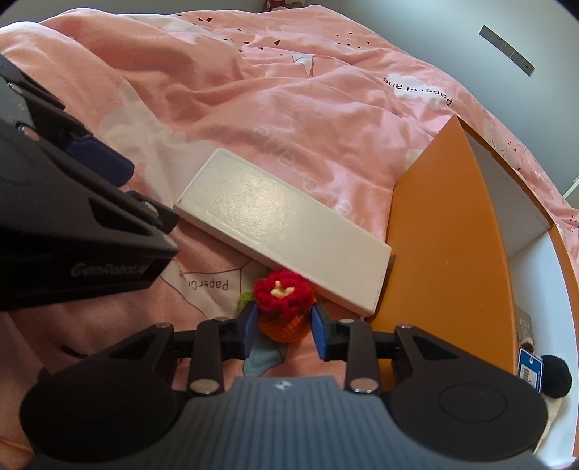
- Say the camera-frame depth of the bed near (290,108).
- 26.2 centimetres or so.
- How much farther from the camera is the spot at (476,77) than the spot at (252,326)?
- That's about 107.2 centimetres.
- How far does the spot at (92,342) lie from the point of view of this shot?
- Roughly 9.7 centimetres.
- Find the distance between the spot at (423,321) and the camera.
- Roughly 12.4 centimetres from the viewpoint.
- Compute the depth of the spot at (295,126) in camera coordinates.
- That's 25.5 centimetres.
